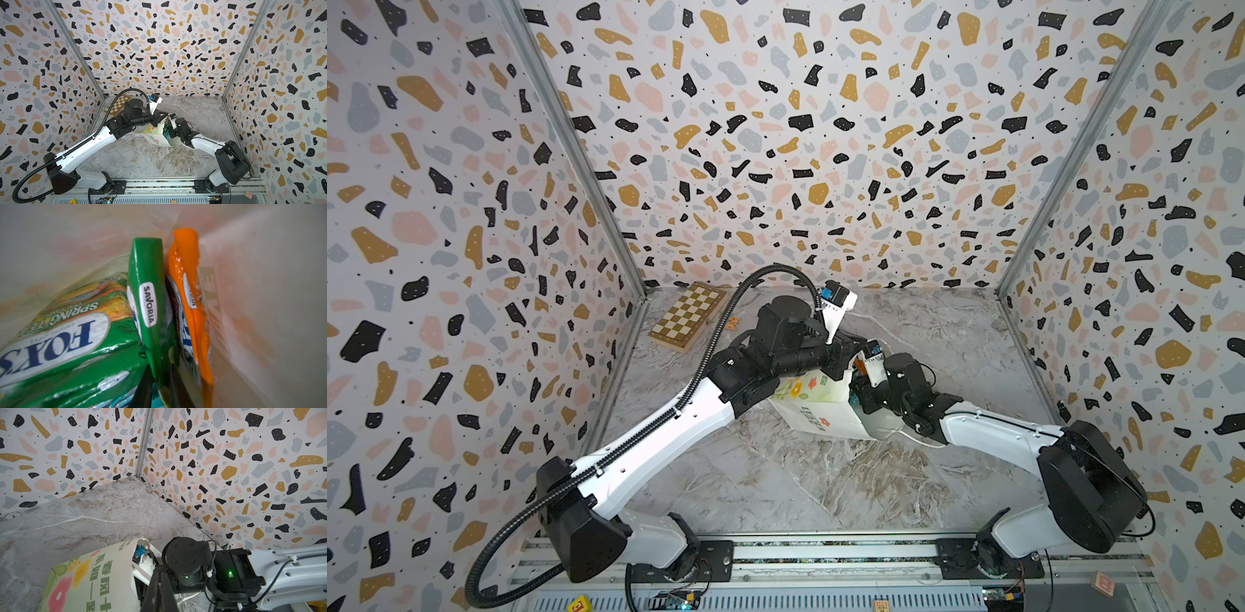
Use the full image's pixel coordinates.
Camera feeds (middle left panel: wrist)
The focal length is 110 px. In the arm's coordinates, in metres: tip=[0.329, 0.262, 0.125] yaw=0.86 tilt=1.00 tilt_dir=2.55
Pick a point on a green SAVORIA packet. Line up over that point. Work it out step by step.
Green SAVORIA packet: pixel (150, 302)
Where the gripper would land: (159, 370)
Offset right in the picture: about 0.003 m
Offset up in the picture: about 0.034 m
Picture right, in the arm's axes = (cos(yaw), sin(yaw)) = (cos(0.86), sin(0.86)) = (0.652, 0.758)
Picture up, in the arm's axes = (-sin(yaw), cos(yaw)) = (-0.758, 0.652)
Move = offset right * picture right + offset up * picture up = 0.003 * (0.652, 0.758) + 0.034 * (-0.758, 0.652) = (-0.024, 0.024) m
Goal = tip + move = (0.329, 0.262) + (-0.024, 0.024) = (0.305, 0.286) m
Length of the move = sqrt((-0.024)^2 + 0.024^2) = 0.034 m
Lined up before the move (within 0.02 m)? 0.034 >= 0.02, so no
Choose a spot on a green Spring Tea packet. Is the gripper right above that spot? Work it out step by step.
Green Spring Tea packet: pixel (70, 336)
Where the gripper would land: (159, 370)
Offset right in the picture: about -0.078 m
Offset up in the picture: about 0.026 m
Picture right, in the arm's axes = (cos(yaw), sin(yaw)) = (cos(0.86), sin(0.86)) = (0.652, 0.758)
Picture up, in the arm's axes = (-sin(yaw), cos(yaw)) = (-0.758, 0.652)
Move = offset right * picture right + offset up * picture up = -0.078 * (0.652, 0.758) + 0.026 * (-0.758, 0.652) = (-0.071, -0.042) m
Goal = tip + move = (0.329, 0.262) + (-0.071, -0.042) = (0.258, 0.220) m
Length of the move = sqrt((-0.071)^2 + (-0.042)^2) = 0.082 m
Lined up (within 0.02 m)? 0.082 >= 0.02, so no
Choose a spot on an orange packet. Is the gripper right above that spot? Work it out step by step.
Orange packet: pixel (189, 302)
Where the gripper would land: (159, 370)
Offset right in the picture: about 0.028 m
Offset up in the picture: about 0.038 m
Picture right, in the arm's axes = (cos(yaw), sin(yaw)) = (cos(0.86), sin(0.86)) = (0.652, 0.758)
Picture up, in the arm's axes = (-sin(yaw), cos(yaw)) = (-0.758, 0.652)
Move = offset right * picture right + offset up * picture up = 0.028 * (0.652, 0.758) + 0.038 * (-0.758, 0.652) = (-0.011, 0.046) m
Goal = tip + move = (0.329, 0.262) + (-0.011, 0.046) = (0.318, 0.308) m
Length of the move = sqrt((-0.011)^2 + 0.046^2) = 0.047 m
Lined up (within 0.02 m)? 0.047 >= 0.02, so no
